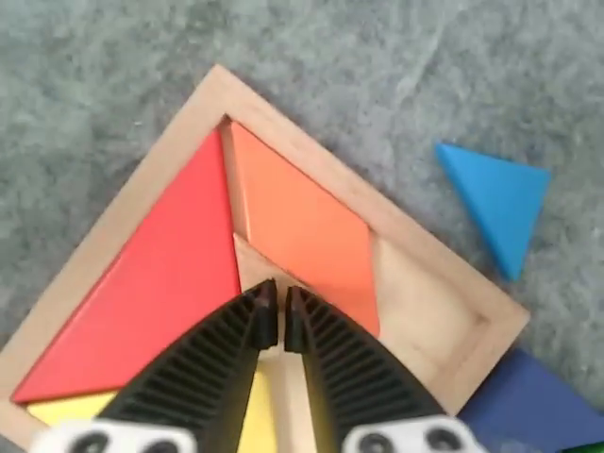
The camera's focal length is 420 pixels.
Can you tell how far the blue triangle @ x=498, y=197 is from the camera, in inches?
Maybe 5.0 inches.

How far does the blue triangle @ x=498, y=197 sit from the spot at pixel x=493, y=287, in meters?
It's about 0.028 meters.

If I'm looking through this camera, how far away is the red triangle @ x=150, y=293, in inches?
Maybe 5.0 inches.

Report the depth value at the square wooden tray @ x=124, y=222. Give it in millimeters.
That's 126 millimeters.

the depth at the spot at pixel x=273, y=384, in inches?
Maybe 5.2 inches.

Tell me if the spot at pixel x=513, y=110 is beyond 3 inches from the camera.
yes

